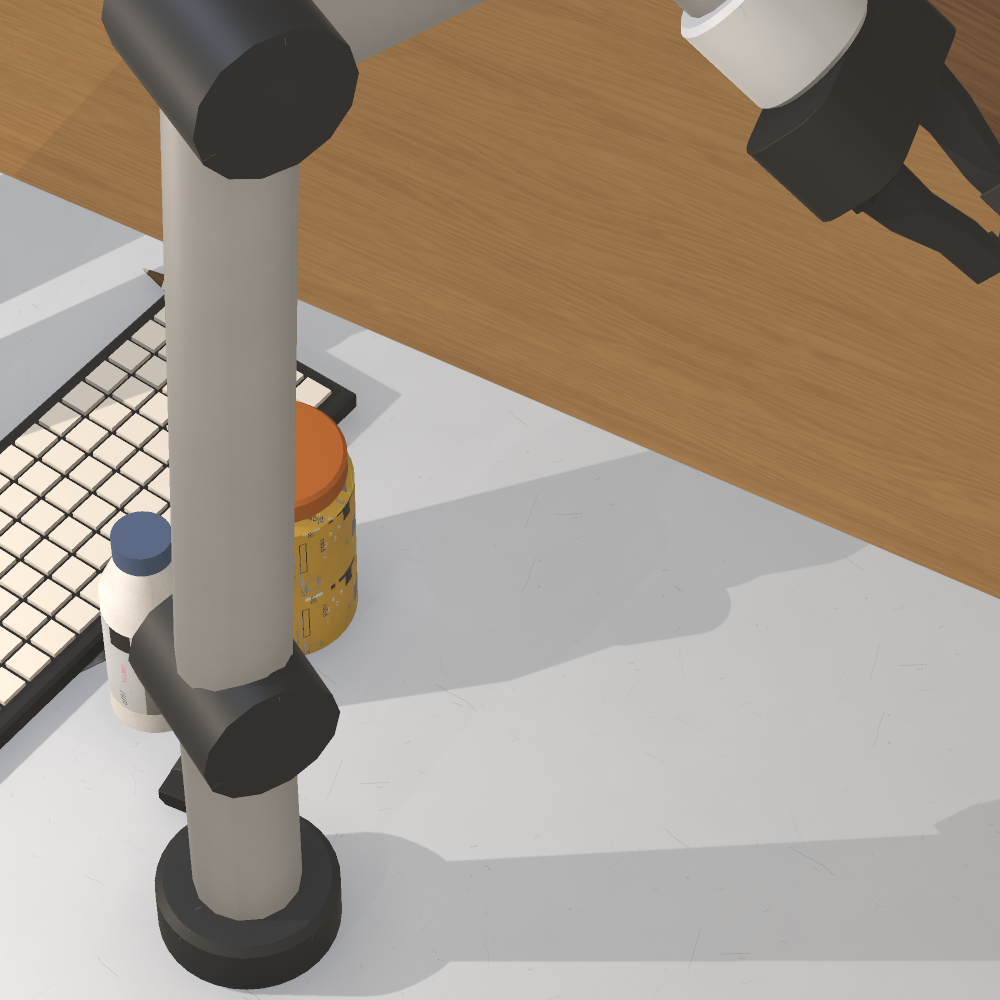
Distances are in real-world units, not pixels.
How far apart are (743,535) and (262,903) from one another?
36.1 cm

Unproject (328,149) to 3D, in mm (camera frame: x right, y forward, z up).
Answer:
(-159, 3298, 325)

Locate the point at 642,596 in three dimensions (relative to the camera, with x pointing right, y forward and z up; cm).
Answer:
(7.4, 184.8, -5.0)

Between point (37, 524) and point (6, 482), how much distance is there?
0.034 m

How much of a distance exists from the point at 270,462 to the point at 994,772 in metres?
0.505

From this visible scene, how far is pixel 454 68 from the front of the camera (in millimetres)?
3370

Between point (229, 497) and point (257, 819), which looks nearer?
point (229, 497)

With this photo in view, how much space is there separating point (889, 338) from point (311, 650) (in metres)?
1.428

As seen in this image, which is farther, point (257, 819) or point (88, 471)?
point (88, 471)

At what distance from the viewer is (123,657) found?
174.5 centimetres

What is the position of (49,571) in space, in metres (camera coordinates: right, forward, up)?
(-0.232, 1.832, -0.037)

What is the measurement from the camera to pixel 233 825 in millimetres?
1615

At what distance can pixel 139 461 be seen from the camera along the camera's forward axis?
1880mm

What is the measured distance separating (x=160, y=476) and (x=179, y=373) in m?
0.474

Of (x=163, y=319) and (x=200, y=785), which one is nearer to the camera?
(x=200, y=785)

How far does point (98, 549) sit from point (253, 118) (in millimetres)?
600

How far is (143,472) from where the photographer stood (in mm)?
1875

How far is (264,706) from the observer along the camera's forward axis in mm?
1535

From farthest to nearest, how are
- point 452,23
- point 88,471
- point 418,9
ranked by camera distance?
point 452,23 → point 88,471 → point 418,9

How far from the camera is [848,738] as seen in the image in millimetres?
1791

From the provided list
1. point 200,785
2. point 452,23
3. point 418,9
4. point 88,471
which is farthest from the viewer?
point 452,23

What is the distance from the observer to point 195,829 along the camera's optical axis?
1.636 metres

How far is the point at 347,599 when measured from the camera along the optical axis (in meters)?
1.809
